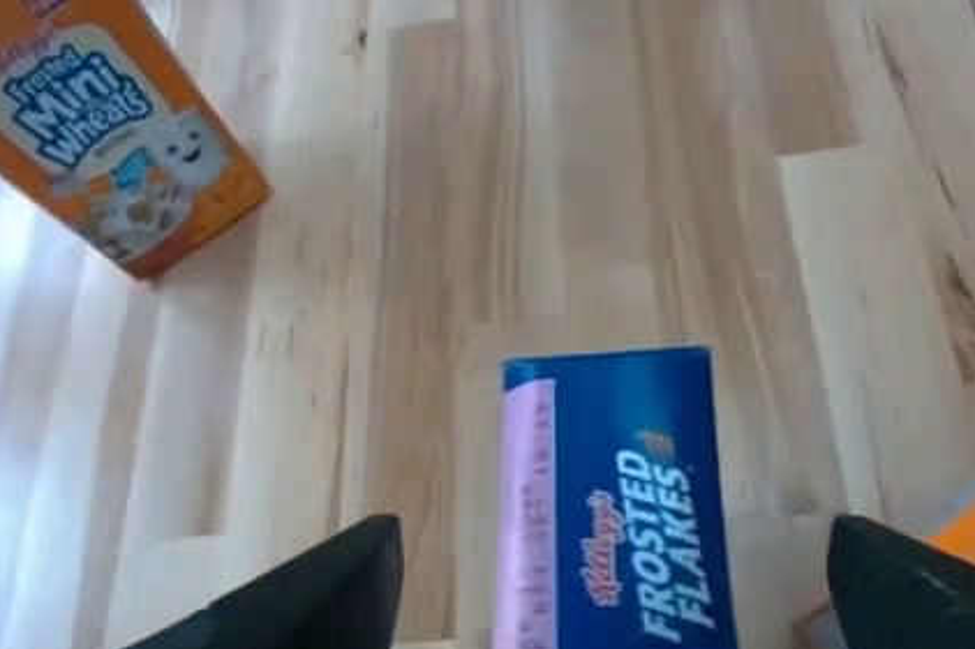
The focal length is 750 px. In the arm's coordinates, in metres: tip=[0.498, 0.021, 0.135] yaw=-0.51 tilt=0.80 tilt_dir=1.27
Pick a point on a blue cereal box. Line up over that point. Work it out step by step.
Blue cereal box: at (622, 555)
Where the gripper would land: (638, 574)
Offset right in the image ≈ -0.002 m
Offset up in the image ≈ 0.003 m
Image right, in the arm's axes = (cos(yaw), sin(yaw)) = (cos(-0.51), sin(-0.51)) = (0.873, -0.488)
Image up, in the arm's axes = (-sin(yaw), cos(yaw)) = (0.488, 0.873)
Move = offset right * image right + offset up * image up = -0.002 * (0.873, -0.488) + 0.003 * (0.488, 0.873) = (0.000, 0.004) m
Goal = tip + move = (0.498, 0.021) + (0.000, 0.004) = (0.498, 0.025) m
Length of the move = sqrt(0.000^2 + 0.004^2) = 0.004 m
Lined up already (within 0.02 m)? 0.004 < 0.02, so yes
